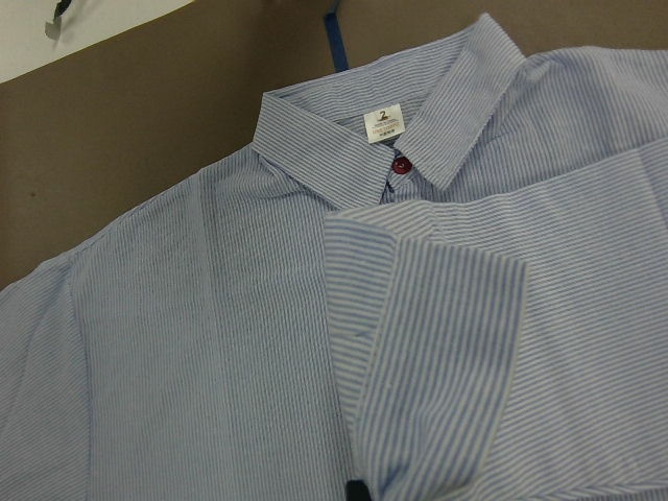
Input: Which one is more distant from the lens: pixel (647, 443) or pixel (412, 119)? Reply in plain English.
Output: It would be pixel (412, 119).
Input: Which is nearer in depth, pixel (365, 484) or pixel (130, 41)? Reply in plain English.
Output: Pixel (365, 484) is nearer the lens.
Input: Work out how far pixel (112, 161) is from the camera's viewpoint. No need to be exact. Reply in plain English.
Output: Its depth is about 0.39 m.
